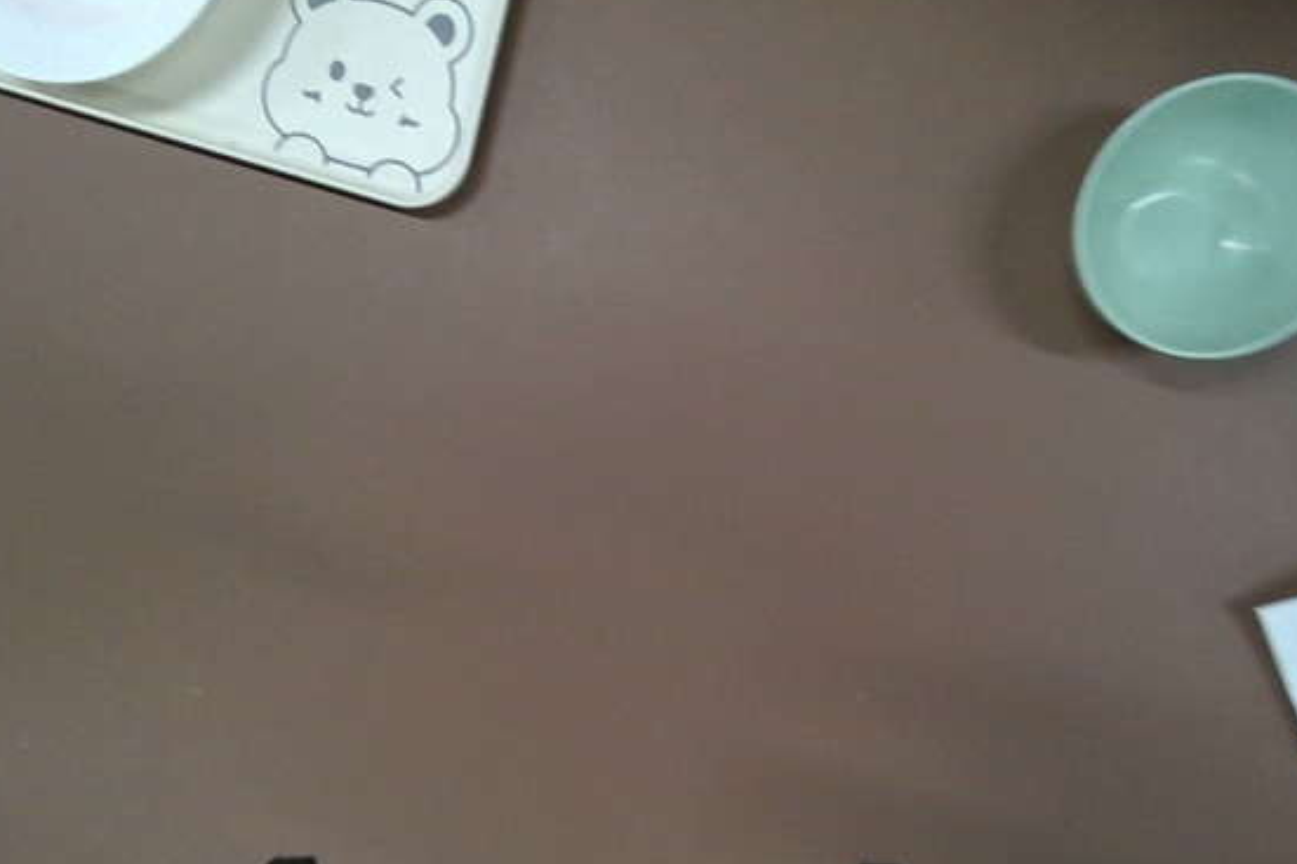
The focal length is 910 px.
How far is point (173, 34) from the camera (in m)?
0.50
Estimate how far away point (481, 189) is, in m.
0.50
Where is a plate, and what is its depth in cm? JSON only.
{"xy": [55, 34], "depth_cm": 51.0}
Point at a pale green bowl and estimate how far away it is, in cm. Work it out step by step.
Location: (1227, 203)
Edges: (1225, 76), (1225, 356)
Size in pixels = 356 - 76 = 280 px
Real size: about 12.3 cm
Distance = focal length * real size / size in pixels = 910 * 12.3 / 280 = 40.0 cm
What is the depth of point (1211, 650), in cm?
48.6
